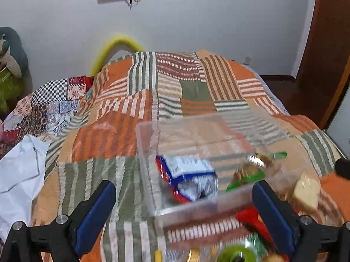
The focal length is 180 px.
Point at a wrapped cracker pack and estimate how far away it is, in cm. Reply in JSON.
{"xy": [307, 192], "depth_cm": 24.3}
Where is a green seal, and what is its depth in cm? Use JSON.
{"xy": [254, 169], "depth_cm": 26.6}
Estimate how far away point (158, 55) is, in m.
0.676
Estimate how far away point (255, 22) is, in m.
1.476
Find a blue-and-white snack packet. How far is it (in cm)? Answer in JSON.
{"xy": [187, 175], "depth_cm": 23.9}
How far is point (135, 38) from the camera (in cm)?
130.9
